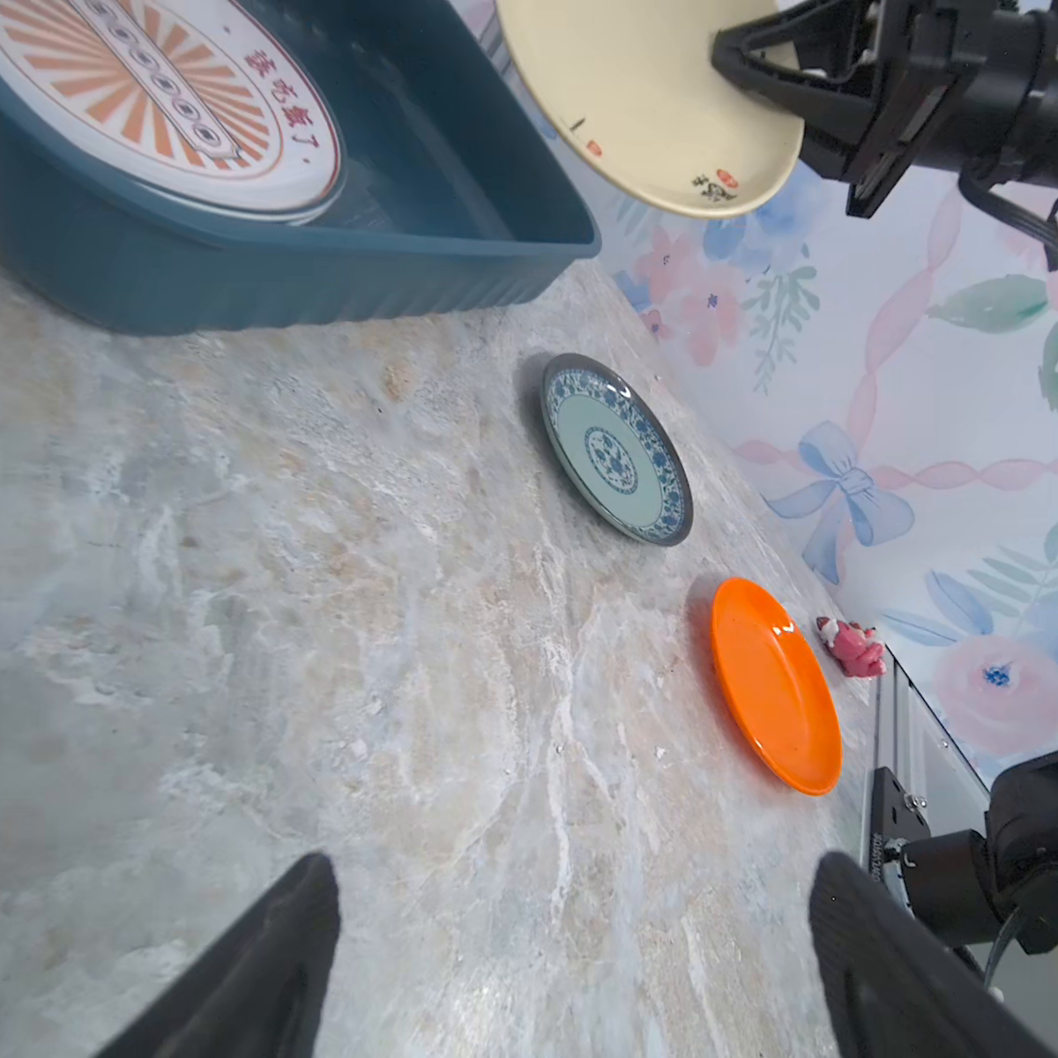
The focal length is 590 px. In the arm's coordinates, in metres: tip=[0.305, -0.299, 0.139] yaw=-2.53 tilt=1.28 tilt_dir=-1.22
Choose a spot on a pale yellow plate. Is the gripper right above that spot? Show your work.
Pale yellow plate: pixel (668, 130)
Where the gripper would land: (287, 969)
Error right in the picture ≈ 0.018 m
Error up in the picture ≈ 0.282 m
Picture right, in the arm's axes = (cos(yaw), sin(yaw)) = (cos(-2.53), sin(-2.53)) = (-0.819, -0.574)
Picture up, in the arm's axes = (-sin(yaw), cos(yaw)) = (0.574, -0.819)
Move = error right * picture right + error up * picture up = 0.018 * (-0.819, -0.574) + 0.282 * (0.574, -0.819) = (0.147, -0.241) m
New position = tip + move = (0.305, -0.299) + (0.147, -0.241) = (0.452, -0.540) m
Distance to move = sqrt(0.147^2 + (-0.241)^2) = 0.282 m
Lined up (within 0.02 m)? 0.282 >= 0.02, so no
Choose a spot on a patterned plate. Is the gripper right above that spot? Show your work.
Patterned plate: pixel (615, 450)
Where the gripper would land: (287, 969)
Error right in the picture ≈ 0.139 m
Error up in the picture ≈ 0.309 m
Picture right, in the arm's axes = (cos(yaw), sin(yaw)) = (cos(-2.53), sin(-2.53)) = (-0.819, -0.574)
Picture up, in the arm's axes = (-sin(yaw), cos(yaw)) = (0.574, -0.819)
Move = error right * picture right + error up * picture up = 0.139 * (-0.819, -0.574) + 0.309 * (0.574, -0.819) = (0.064, -0.333) m
New position = tip + move = (0.305, -0.299) + (0.064, -0.333) = (0.369, -0.632) m
Distance to move = sqrt(0.064^2 + (-0.333)^2) = 0.339 m
Lined up (within 0.02 m)? 0.339 >= 0.02, so no
